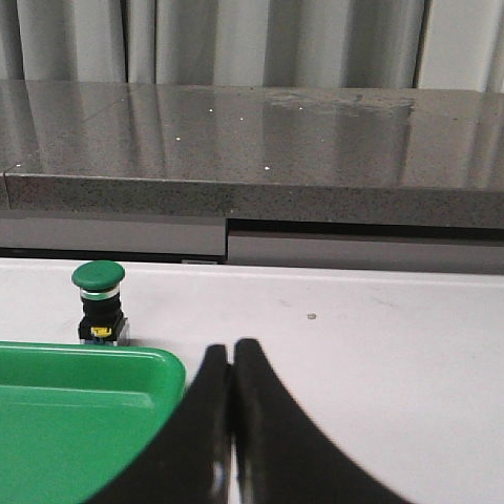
> Give me the range from the camera to the green button at (97,275). Answer in m. Tell me briefly.
The depth is 0.381 m.
> On which side, left or right, of the fingers is the green button at (97,275)? Tell me briefly.
It's left for the green button at (97,275).
